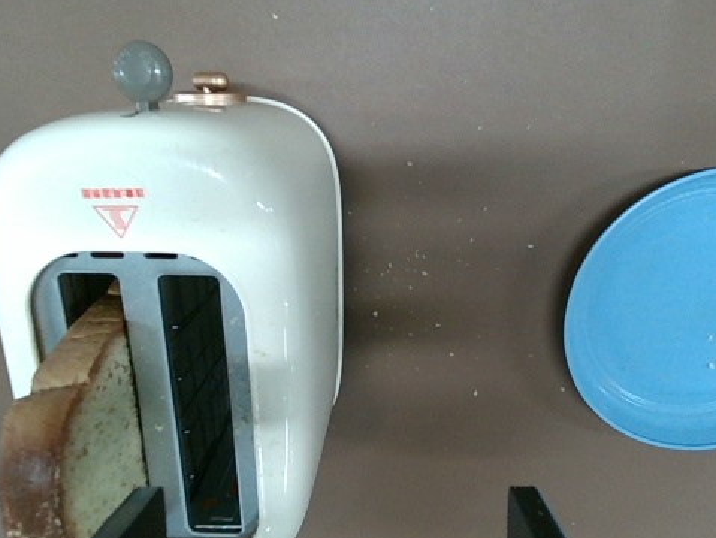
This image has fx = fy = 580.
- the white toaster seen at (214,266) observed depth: 22.8 centimetres
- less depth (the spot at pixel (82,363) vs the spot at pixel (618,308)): The spot at pixel (82,363)
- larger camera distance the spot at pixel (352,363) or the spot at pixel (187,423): The spot at pixel (352,363)
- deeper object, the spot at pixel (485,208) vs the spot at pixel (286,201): The spot at pixel (485,208)
